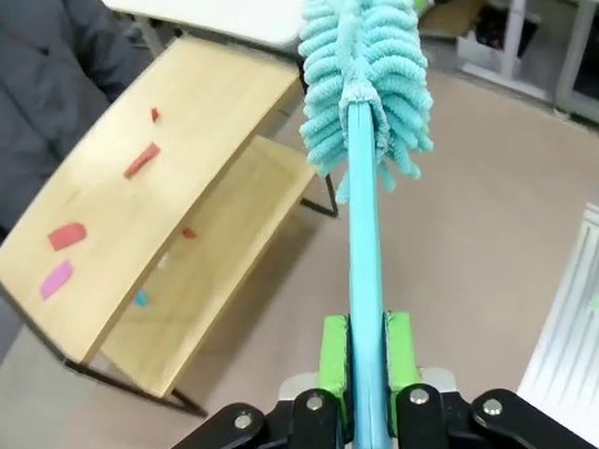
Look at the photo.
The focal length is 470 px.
Is the spot at x=12, y=149 nearer to the point the photo was taken from than the spot at x=192, y=125? nope
From the camera, how far is the spot at x=202, y=170? It's about 47.4 centimetres away.
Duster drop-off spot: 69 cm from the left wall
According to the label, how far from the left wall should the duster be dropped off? 69 cm
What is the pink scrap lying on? The pink scrap is on the top surface of the wooden shelf unit.
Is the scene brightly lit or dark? Brightly lit
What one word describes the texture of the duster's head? Fluffy
Depth order question: does the spot at x=509, y=70 come after the spot seen at x=166, y=188 going away from the camera? yep
